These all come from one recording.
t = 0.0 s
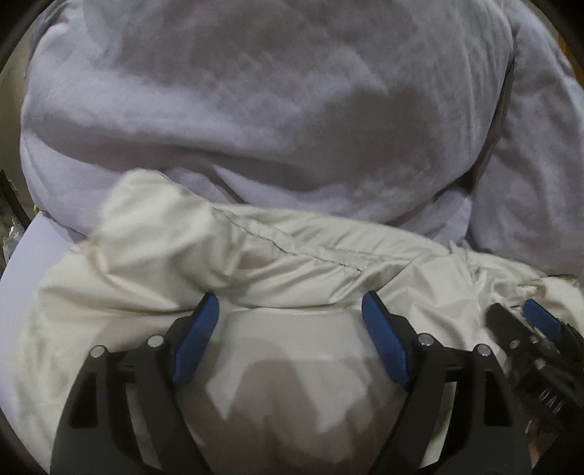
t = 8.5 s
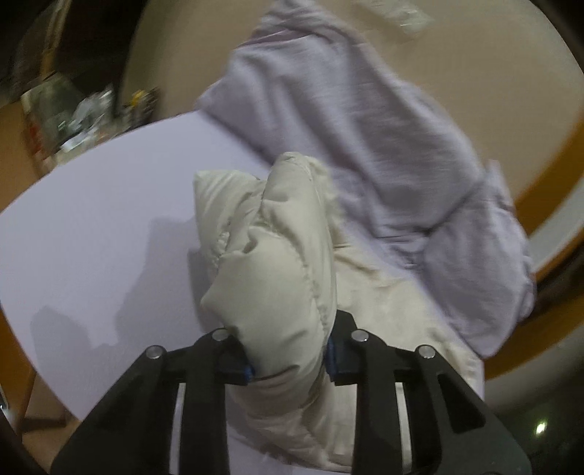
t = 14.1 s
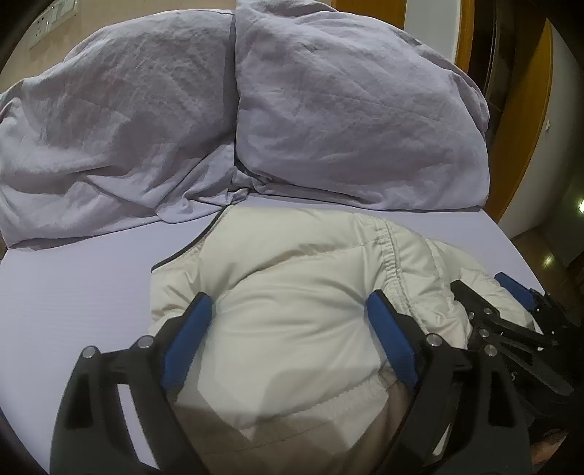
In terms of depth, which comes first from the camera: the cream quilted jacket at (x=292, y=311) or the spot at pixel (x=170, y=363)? the spot at pixel (x=170, y=363)
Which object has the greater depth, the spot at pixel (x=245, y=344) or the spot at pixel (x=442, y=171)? the spot at pixel (x=442, y=171)
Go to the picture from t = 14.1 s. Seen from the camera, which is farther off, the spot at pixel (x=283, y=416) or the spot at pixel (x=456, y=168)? the spot at pixel (x=456, y=168)
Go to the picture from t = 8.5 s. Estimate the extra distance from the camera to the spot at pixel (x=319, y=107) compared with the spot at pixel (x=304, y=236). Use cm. 26.5 cm
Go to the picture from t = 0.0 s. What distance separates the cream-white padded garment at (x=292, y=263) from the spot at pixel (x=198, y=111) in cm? 9.1 cm
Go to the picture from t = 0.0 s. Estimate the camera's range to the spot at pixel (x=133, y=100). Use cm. 8.5 cm
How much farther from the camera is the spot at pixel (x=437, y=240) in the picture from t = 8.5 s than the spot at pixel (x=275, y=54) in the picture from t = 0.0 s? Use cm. 39.3 cm
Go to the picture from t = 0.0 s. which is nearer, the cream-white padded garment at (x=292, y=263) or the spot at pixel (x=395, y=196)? the cream-white padded garment at (x=292, y=263)
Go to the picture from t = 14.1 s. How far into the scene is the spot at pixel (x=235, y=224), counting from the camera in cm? 12.5 cm
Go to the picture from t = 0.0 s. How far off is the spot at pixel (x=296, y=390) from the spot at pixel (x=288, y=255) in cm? 6.2 cm
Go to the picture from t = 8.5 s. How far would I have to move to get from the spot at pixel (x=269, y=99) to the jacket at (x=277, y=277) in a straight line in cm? 39.4 cm
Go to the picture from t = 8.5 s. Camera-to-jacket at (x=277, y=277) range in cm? 7.9 cm
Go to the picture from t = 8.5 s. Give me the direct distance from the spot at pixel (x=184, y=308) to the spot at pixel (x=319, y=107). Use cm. 37.7 cm
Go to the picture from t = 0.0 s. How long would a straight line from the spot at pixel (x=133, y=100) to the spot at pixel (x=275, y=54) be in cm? 8.3 cm
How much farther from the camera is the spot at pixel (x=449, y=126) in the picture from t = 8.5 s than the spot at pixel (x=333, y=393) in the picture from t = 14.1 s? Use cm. 24.1 cm
